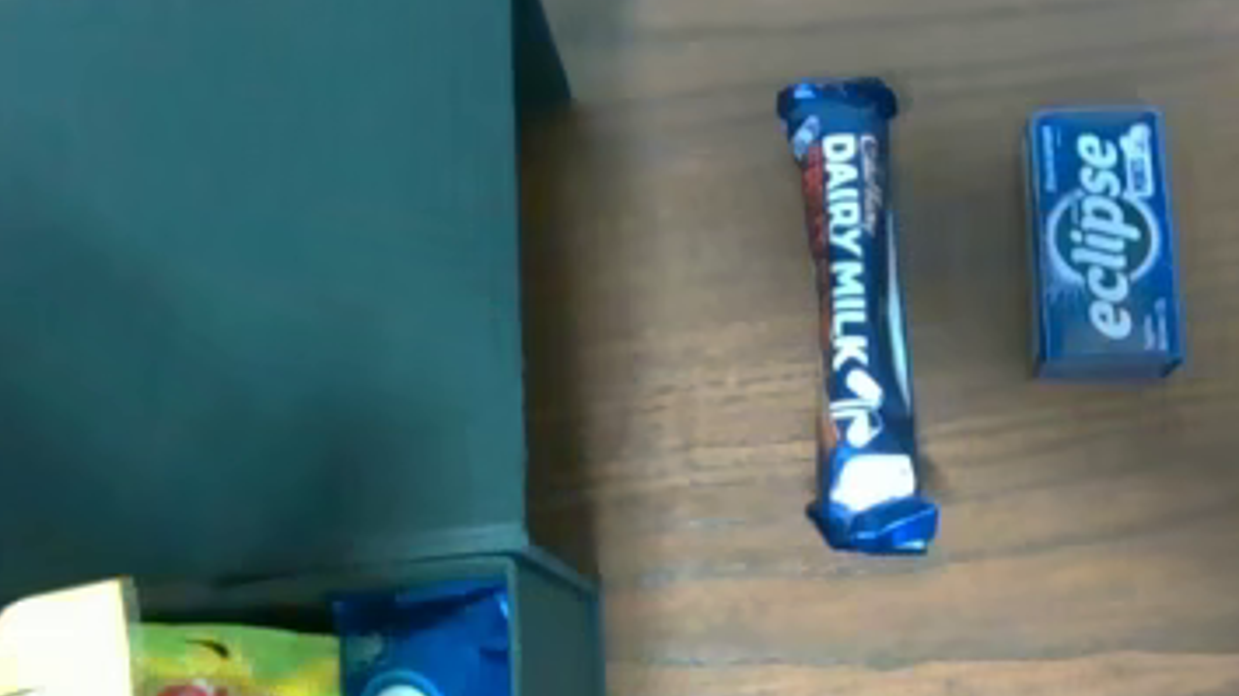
Thinking about their actual sizes, which is smaller, the blue Eclipse box at (1097, 187) or the lid at (155, 375)?
the blue Eclipse box
Seen in the photo, is the lid at (155, 375) positioned left or right of the blue Eclipse box at (1097, 187)?
left
To reach the blue Eclipse box at (1097, 187) in this image, which way should the lid at (155, 375) go vertically?
up
